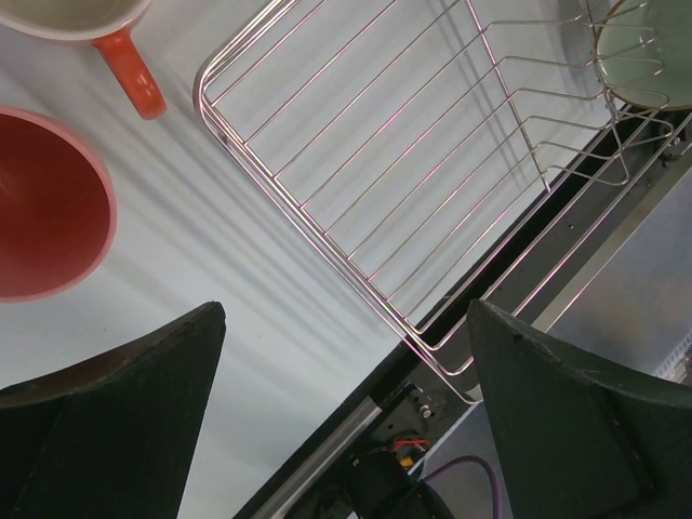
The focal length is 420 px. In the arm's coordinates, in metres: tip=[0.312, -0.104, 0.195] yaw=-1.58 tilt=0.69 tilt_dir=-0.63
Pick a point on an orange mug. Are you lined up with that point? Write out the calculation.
Orange mug: at (102, 24)
Where the gripper would land, going straight down: (237, 211)
Error right in the picture: about -0.063 m
Error up in the picture: about 0.100 m
Picture right, in the arm's axes = (cos(yaw), sin(yaw)) = (cos(-1.58), sin(-1.58)) = (-0.009, -1.000)
Picture up, in the arm's axes = (-sin(yaw), cos(yaw)) = (1.000, -0.009)
Move = error right * picture right + error up * picture up = -0.063 * (-0.009, -1.000) + 0.100 * (1.000, -0.009) = (0.101, 0.062) m
Target = tip + move = (0.312, -0.104) + (0.101, 0.062) = (0.413, -0.042) m
Distance to move = sqrt(0.101^2 + 0.062^2) = 0.119 m
Lined up (within 0.02 m)? 0.119 >= 0.02, so no
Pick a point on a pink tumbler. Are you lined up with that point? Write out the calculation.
Pink tumbler: at (56, 188)
Where the gripper would land, going straight down: (237, 211)
Error right in the picture: about -0.106 m
Error up in the picture: about 0.026 m
Picture right, in the arm's axes = (cos(yaw), sin(yaw)) = (cos(-1.58), sin(-1.58)) = (-0.009, -1.000)
Picture up, in the arm's axes = (-sin(yaw), cos(yaw)) = (1.000, -0.009)
Move = error right * picture right + error up * picture up = -0.106 * (-0.009, -1.000) + 0.026 * (1.000, -0.009) = (0.027, 0.106) m
Target = tip + move = (0.312, -0.104) + (0.027, 0.106) = (0.339, 0.002) m
Distance to move = sqrt(0.027^2 + 0.106^2) = 0.109 m
Lined up (within 0.02 m)? 0.109 >= 0.02, so no
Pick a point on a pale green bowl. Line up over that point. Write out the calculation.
Pale green bowl: at (650, 76)
Where the gripper would land, going straight down: (237, 211)
Error right in the picture: about 0.353 m
Error up in the picture: about 0.096 m
Picture right, in the arm's axes = (cos(yaw), sin(yaw)) = (cos(-1.58), sin(-1.58)) = (-0.009, -1.000)
Picture up, in the arm's axes = (-sin(yaw), cos(yaw)) = (1.000, -0.009)
Move = error right * picture right + error up * picture up = 0.353 * (-0.009, -1.000) + 0.096 * (1.000, -0.009) = (0.093, -0.354) m
Target = tip + move = (0.312, -0.104) + (0.093, -0.354) = (0.405, -0.458) m
Distance to move = sqrt(0.093^2 + (-0.354)^2) = 0.366 m
Lined up already (within 0.02 m)? 0.366 >= 0.02, so no
